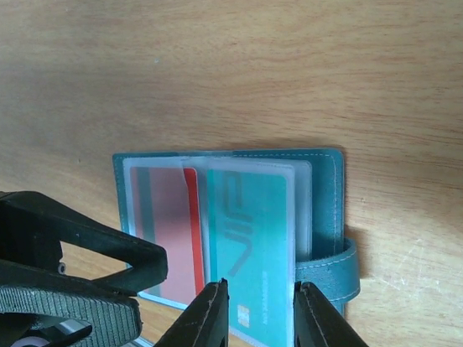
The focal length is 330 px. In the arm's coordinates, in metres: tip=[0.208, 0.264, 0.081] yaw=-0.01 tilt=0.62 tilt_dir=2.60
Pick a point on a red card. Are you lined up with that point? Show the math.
Red card: pixel (169, 227)
Going straight down, the gripper lands at: (336, 238)
Offset right in the picture ≈ -0.100 m
Offset up in the picture ≈ -0.009 m (measured parallel to the ground, though from here the point appears above the landing spot)
Picture right, in the arm's axes = (cos(yaw), sin(yaw)) = (cos(-0.01), sin(-0.01)) = (1.000, -0.010)
Picture up, in the arm's axes = (-sin(yaw), cos(yaw)) = (0.010, 1.000)
Move = offset right × picture right + offset up × picture up = -0.100 × (1.000, -0.010) + (-0.009) × (0.010, 1.000) = (-0.100, -0.008) m
New position = tip + move = (0.208, 0.264) + (-0.100, -0.008) = (0.108, 0.256) m
Distance to move = √((-0.100)² + (-0.008)²) = 0.100 m
Lined up (within 0.02 m)? 0.100 ≥ 0.02, so no
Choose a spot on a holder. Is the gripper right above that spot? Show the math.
Holder: pixel (328, 194)
Going straight down, the gripper lands at: (336, 238)
Offset right in the picture ≈ -0.004 m
Offset up in the picture ≈ 0.020 m
Picture right, in the arm's axes = (cos(yaw), sin(yaw)) = (cos(-0.01), sin(-0.01)) = (1.000, -0.010)
Picture up, in the arm's axes = (-sin(yaw), cos(yaw)) = (0.010, 1.000)
Move = offset right × picture right + offset up × picture up = -0.004 × (1.000, -0.010) + 0.020 × (0.010, 1.000) = (-0.004, 0.020) m
New position = tip + move = (0.208, 0.264) + (-0.004, 0.020) = (0.204, 0.284) m
Distance to move = √((-0.004)² + 0.020²) = 0.02040 m
Lined up (within 0.02 m)? 0.02040 ≥ 0.02, so no
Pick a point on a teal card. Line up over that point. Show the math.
Teal card: pixel (248, 245)
Going straight down, the gripper lands at: (336, 238)
Offset right in the picture ≈ -0.040 m
Offset up in the picture ≈ -0.007 m
Picture right, in the arm's axes = (cos(yaw), sin(yaw)) = (cos(-0.01), sin(-0.01)) = (1.000, -0.010)
Picture up, in the arm's axes = (-sin(yaw), cos(yaw)) = (0.010, 1.000)
Move = offset right × picture right + offset up × picture up = -0.040 × (1.000, -0.010) + (-0.007) × (0.010, 1.000) = (-0.040, -0.007) m
New position = tip + move = (0.208, 0.264) + (-0.040, -0.007) = (0.168, 0.257) m
Distance to move = √((-0.040)² + (-0.007)²) = 0.041 m
Already lined up (within 0.02 m)? 0.041 ≥ 0.02, so no
